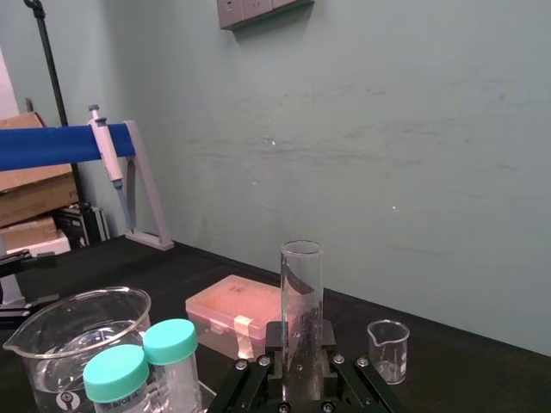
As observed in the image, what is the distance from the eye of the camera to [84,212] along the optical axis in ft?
3.639

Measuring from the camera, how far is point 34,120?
1.566 m

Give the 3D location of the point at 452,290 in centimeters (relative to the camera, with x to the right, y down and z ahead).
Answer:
(35.0, 15.9, 68.1)

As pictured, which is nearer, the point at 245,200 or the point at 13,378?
the point at 13,378

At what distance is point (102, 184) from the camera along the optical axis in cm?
166.6

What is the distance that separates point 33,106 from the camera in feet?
6.701

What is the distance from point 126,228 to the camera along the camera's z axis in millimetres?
1615

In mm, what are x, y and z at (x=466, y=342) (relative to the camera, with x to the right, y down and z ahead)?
(211, 148, 378)

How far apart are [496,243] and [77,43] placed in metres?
1.695

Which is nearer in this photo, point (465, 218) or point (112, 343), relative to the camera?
point (112, 343)

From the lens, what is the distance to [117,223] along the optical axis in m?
1.665

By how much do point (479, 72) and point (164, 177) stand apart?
1.037 m

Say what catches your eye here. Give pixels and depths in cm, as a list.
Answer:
- test tube (301, 301): 14.2 cm

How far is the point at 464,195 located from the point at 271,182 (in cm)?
47.3

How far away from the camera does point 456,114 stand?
595 mm

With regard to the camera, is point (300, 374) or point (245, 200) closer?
point (300, 374)

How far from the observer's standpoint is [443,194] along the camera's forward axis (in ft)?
2.109

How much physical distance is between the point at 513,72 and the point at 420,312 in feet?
1.615
